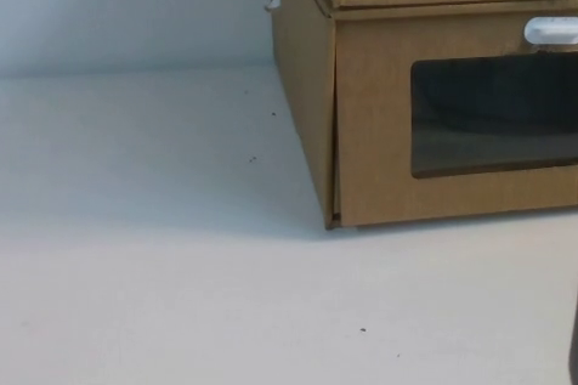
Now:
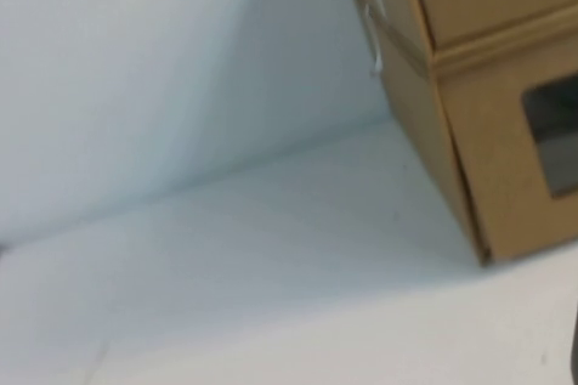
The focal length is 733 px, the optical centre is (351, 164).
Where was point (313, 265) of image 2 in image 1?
[153, 185]
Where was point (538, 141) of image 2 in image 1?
[416, 116]
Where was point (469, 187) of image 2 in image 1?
[337, 143]
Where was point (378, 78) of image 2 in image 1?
[270, 16]
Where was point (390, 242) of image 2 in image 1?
[240, 181]
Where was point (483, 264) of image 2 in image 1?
[329, 227]
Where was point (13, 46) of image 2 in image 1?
out of view
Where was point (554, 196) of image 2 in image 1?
[415, 175]
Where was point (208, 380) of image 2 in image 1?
[3, 276]
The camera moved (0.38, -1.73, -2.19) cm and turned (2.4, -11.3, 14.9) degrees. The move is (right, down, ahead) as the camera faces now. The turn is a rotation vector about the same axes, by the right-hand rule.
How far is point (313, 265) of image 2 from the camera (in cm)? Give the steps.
In image 1: (153, 185)
Lens distortion: small
With the camera's turn undone = (153, 185) rotated by (-2.4, 11.3, -14.9) degrees = (316, 245)
Shift in y = 245 − 265 = -20 px
Pixels from centre = 245 − 164 = 81 px
Depth = (focal length × move down − pixels from centre × move ahead) ÷ shift = (733 × (-1.73) − 81 × (-2.19)) ÷ (-20) = (-1268.09 − (-177.39)) ÷ (-20) = -1090.7 ÷ (-20) = 54.5 cm
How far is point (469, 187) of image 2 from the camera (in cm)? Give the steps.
In image 1: (337, 143)
Lens distortion: small
With the camera's turn undone = (337, 143) rotated by (-2.4, 11.3, -14.9) degrees = (480, 159)
Shift in y = 159 − 187 = -28 px
Pixels from centre = 159 − 164 = -5 px
Depth = (focal length × move down − pixels from centre × move ahead) ÷ shift = (733 × (-1.73) − (-5) × (-2.19)) ÷ (-28) = (-1268.09 − 10.95) ÷ (-28) = -1279.04 ÷ (-28) = 45.7 cm
